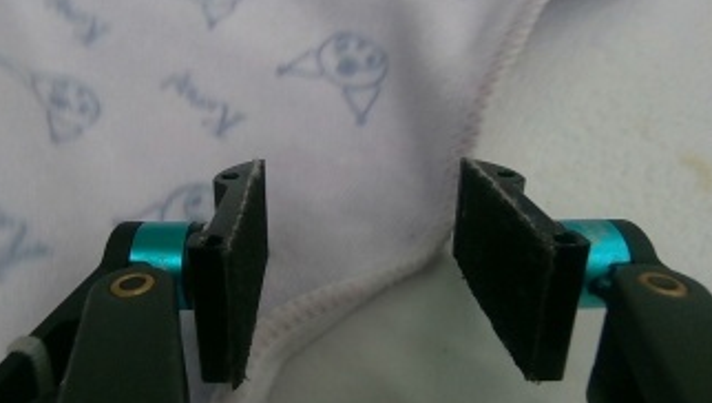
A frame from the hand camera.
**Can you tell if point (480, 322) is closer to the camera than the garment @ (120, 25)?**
Yes.

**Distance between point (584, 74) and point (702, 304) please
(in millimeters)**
Approximately 86 mm.

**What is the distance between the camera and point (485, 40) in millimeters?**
Approximately 124 mm.

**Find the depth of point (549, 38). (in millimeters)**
Approximately 139 mm.

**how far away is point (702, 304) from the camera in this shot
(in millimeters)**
Approximately 65 mm.

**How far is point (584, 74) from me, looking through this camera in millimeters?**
Approximately 135 mm.

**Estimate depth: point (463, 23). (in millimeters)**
Approximately 129 mm.

